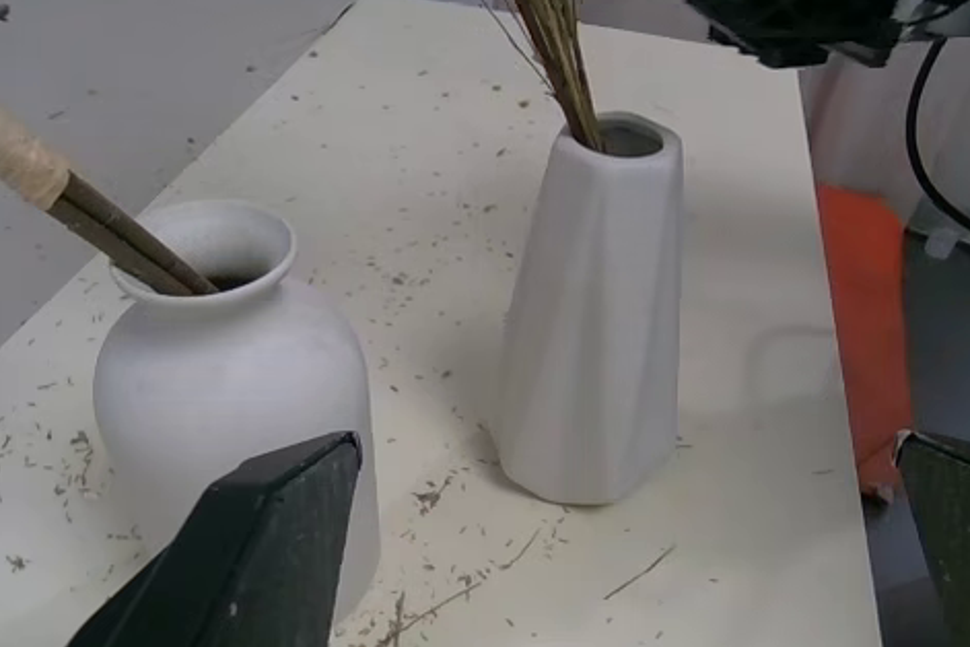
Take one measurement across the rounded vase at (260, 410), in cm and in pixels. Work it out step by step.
True size: about 7.3 cm
Edge pixels: (98, 422), (369, 402)
Apparent size = sqrt((369 - 98)^2 + (422 - 402)^2) = 272 px
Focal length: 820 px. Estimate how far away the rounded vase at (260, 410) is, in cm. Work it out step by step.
Distance from the camera = focal length * true size / apparent size = 820 * 7.3 / 272 = 22.0 cm
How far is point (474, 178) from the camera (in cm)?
50.8
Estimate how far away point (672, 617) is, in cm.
30.0
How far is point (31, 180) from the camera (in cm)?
17.6
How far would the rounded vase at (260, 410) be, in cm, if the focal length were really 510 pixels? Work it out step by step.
Distance from the camera = focal length * true size / apparent size = 510 * 7.3 / 272 = 13.7 cm
